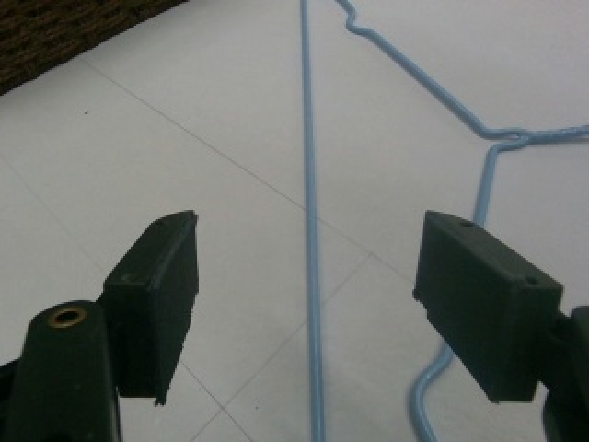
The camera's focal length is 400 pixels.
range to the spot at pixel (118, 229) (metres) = 0.204
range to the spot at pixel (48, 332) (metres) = 0.060
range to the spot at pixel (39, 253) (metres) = 0.197
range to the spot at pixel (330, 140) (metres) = 0.236
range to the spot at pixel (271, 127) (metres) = 0.246
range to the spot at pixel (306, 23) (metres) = 0.320
